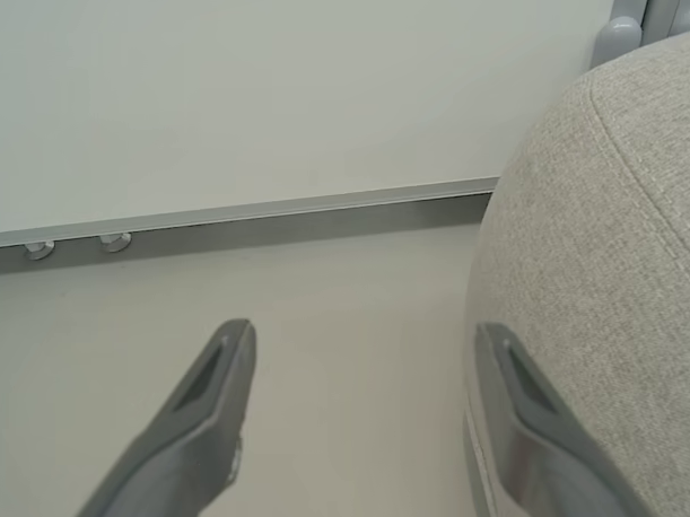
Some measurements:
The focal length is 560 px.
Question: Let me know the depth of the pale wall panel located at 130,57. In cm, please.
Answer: 50.2 cm or so.

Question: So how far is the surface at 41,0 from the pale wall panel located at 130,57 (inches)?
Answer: Just about 3.1 in.

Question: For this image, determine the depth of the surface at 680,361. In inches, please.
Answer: The surface at 680,361 sits about 6.2 in away.

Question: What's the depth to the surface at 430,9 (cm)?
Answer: 48.7 cm from the camera.

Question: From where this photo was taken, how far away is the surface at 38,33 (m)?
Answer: I'd say 0.484 m.

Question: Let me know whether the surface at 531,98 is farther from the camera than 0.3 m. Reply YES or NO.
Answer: YES

